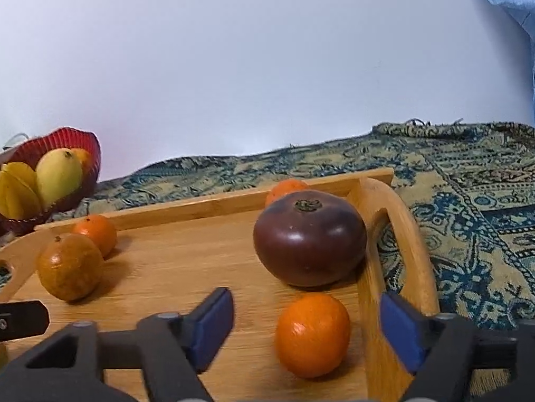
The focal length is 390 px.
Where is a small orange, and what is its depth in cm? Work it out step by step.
Pixel: (312, 335)
Edges: (275, 329), (350, 342)
Span in the image = sqrt((350 - 275)^2 + (342 - 329)^2) = 76 px
True span: about 3.1 cm
Depth = focal length * true span / span in the image = 390 * 3.1 / 76 = 15.9 cm
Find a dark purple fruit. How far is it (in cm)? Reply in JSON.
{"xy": [311, 245], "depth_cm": 20.7}
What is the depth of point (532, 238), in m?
0.24
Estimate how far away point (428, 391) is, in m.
0.06
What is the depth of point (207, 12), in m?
0.61
